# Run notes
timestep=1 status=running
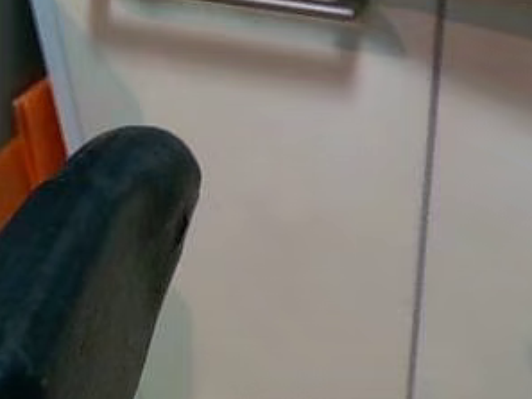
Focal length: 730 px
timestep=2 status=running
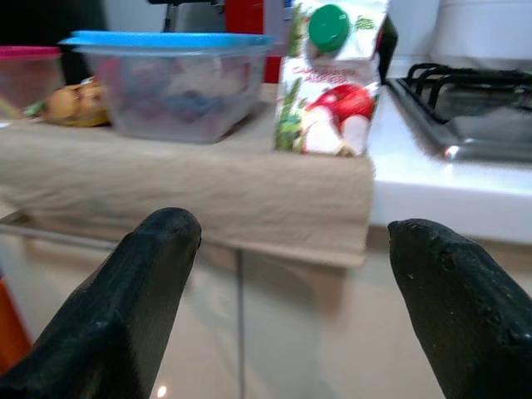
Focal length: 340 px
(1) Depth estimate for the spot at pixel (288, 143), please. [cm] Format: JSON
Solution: {"estimate_cm": 26}
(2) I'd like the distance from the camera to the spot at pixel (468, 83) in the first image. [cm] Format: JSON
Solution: {"estimate_cm": 42}
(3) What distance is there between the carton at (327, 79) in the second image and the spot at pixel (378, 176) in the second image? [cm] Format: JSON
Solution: {"estimate_cm": 8}
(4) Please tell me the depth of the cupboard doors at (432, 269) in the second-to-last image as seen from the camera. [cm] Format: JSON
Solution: {"estimate_cm": 52}
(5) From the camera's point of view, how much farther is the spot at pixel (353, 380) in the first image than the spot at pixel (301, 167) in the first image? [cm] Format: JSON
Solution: {"estimate_cm": 12}
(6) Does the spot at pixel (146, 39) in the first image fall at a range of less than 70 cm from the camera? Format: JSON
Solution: {"estimate": true}
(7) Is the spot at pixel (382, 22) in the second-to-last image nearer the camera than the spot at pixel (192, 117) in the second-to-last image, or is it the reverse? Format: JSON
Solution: {"estimate": "spot at pixel (382, 22) in the second-to-last image"}
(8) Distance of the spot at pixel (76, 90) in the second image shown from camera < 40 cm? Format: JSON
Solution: {"estimate": true}
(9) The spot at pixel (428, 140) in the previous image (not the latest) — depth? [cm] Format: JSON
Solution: {"estimate_cm": 46}
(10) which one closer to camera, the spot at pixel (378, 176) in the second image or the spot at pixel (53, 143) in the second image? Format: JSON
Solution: {"estimate": "spot at pixel (378, 176) in the second image"}
